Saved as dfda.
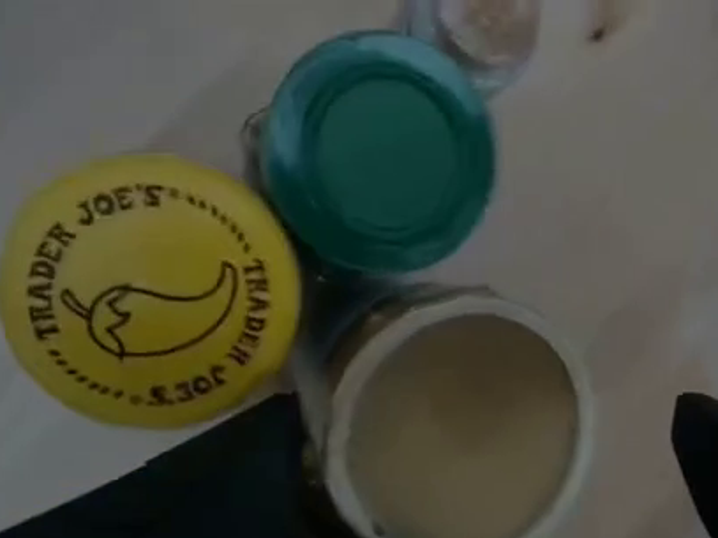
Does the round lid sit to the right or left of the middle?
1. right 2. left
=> 2
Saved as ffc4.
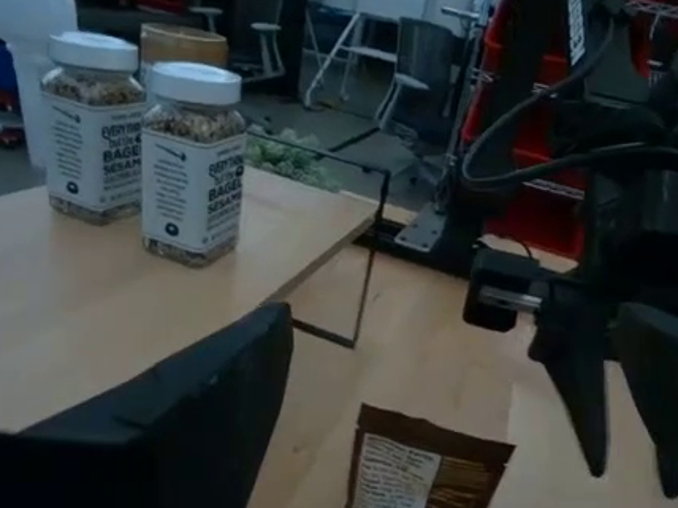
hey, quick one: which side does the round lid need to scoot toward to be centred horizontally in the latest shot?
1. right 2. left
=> 1
